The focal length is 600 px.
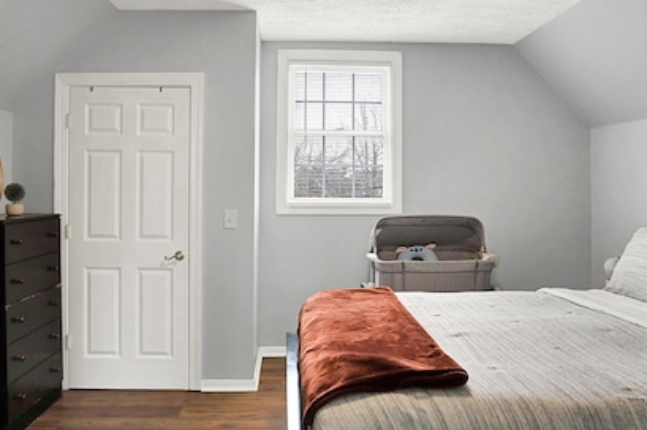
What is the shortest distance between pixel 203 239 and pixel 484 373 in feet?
7.96

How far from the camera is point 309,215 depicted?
4.84 metres

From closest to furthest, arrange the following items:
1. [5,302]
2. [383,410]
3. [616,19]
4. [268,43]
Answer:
1. [383,410]
2. [5,302]
3. [616,19]
4. [268,43]

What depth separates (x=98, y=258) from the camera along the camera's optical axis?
3.97 metres

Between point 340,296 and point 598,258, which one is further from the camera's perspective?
point 598,258

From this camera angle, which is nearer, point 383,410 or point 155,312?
point 383,410

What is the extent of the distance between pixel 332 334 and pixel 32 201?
259 centimetres

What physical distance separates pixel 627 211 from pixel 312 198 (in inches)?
93.4

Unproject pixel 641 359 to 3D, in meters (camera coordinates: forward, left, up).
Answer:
(2.10, -1.08, -0.49)

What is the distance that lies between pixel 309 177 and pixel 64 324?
84.1 inches

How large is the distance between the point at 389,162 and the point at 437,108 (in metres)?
0.58

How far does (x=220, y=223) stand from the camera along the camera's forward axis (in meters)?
3.98

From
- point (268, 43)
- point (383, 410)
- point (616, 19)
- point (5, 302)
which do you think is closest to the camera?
point (383, 410)

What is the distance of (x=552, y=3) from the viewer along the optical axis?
384 centimetres

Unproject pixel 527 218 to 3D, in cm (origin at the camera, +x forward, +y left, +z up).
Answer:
(499, -167, -3)

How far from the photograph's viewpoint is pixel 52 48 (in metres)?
3.69

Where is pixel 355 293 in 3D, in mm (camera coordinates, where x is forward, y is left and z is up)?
(3195, -165, -412)

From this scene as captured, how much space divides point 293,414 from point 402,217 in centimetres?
212

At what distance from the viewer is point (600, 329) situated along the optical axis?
8.26ft

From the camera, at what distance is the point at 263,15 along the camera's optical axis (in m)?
4.05

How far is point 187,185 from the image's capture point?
156 inches

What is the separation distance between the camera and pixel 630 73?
4.00 meters

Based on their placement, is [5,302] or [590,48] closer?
[5,302]
